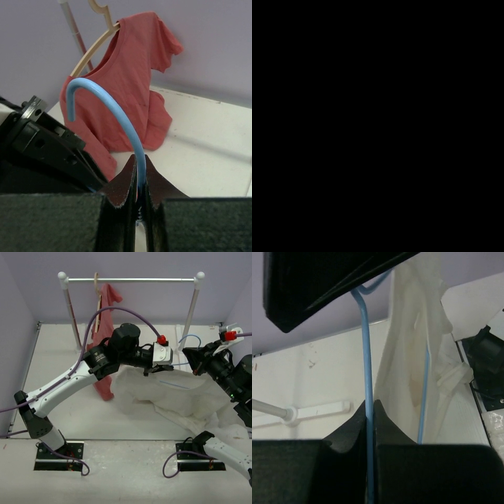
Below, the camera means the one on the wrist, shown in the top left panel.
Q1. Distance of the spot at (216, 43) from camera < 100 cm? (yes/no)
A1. Yes

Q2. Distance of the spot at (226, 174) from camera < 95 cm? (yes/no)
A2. Yes

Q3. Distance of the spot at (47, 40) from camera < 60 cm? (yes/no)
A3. No

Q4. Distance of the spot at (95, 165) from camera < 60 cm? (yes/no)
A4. Yes

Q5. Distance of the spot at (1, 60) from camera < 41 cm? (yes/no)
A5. No

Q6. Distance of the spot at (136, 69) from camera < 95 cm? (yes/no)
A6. Yes

